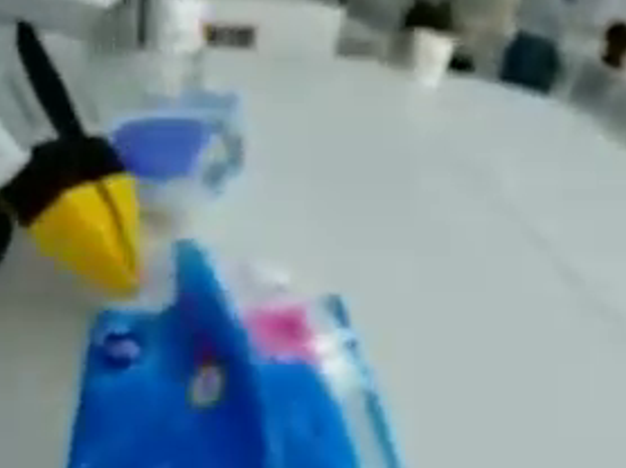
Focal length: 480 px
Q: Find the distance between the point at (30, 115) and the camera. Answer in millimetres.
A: about 157 mm
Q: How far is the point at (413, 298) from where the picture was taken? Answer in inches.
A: about 9.6 in
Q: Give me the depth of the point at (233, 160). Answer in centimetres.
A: about 34.2 cm
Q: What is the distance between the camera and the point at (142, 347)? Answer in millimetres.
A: about 161 mm
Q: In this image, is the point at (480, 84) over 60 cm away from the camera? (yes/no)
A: yes
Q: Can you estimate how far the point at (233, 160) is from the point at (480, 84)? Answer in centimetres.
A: about 75.5 cm
